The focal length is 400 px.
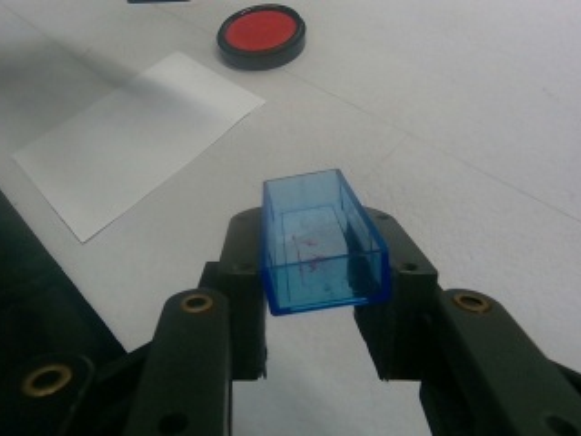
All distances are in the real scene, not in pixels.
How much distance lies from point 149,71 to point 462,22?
246 mm

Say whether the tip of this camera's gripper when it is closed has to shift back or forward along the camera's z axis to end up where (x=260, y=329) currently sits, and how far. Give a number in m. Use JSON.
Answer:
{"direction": "back", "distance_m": 0.034}

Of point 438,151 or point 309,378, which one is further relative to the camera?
point 438,151

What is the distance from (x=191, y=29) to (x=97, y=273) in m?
0.229

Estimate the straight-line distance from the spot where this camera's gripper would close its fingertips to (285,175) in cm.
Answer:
12.8

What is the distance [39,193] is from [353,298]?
241 millimetres

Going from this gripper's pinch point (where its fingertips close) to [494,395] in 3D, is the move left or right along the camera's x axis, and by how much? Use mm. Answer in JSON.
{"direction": "right", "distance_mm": 22}

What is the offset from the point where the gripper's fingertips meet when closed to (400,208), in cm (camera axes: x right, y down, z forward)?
(5.6, -1.2, 10.6)

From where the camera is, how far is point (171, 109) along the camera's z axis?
0.907 feet

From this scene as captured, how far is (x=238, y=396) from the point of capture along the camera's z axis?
6.70 inches

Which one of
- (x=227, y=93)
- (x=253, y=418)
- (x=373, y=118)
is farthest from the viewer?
(x=227, y=93)

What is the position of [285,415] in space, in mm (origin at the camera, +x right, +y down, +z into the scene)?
(-2, 83, 165)

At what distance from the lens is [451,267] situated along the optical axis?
0.197 m

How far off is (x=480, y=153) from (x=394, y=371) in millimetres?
193

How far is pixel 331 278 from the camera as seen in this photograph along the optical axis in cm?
7.7

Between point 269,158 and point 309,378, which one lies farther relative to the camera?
point 269,158

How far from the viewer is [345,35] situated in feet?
1.022

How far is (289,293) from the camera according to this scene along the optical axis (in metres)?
0.078

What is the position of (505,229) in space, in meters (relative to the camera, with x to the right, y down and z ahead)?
(0.110, 0.006, 0.206)

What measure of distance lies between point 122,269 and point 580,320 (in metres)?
0.221

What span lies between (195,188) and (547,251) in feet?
0.625

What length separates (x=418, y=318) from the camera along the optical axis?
0.076 m

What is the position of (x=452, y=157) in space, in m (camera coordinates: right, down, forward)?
(0.095, -0.036, 0.235)

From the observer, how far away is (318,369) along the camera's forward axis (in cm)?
17.4

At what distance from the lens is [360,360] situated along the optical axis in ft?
0.575

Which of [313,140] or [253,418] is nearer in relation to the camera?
[253,418]

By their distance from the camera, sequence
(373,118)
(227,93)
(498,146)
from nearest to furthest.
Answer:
(498,146) → (373,118) → (227,93)
